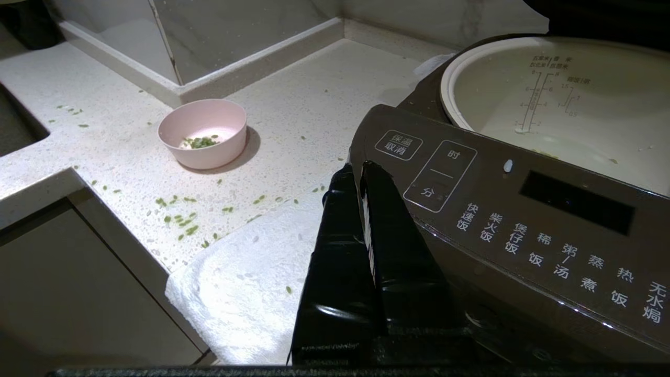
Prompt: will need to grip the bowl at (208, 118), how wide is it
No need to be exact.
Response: Approx. 0.12 meters.

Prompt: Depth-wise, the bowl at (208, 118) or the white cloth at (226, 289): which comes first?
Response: The white cloth.

